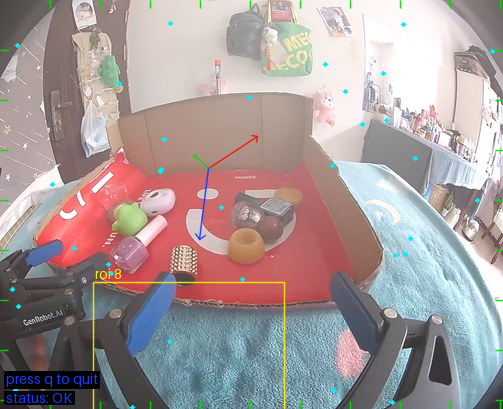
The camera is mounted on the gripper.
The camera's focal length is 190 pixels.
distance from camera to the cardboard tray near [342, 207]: 16 centimeters
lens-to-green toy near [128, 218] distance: 19 centimeters
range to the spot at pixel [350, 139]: 129 centimeters
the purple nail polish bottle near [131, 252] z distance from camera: 16 centimeters
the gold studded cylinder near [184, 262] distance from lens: 15 centimeters
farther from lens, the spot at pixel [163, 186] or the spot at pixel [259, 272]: The spot at pixel [163, 186]
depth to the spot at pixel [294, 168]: 33 centimeters
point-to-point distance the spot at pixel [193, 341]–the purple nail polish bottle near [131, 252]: 11 centimeters
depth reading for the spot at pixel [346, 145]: 132 centimeters
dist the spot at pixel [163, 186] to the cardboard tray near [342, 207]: 29 centimeters
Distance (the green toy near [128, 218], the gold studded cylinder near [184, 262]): 10 centimeters
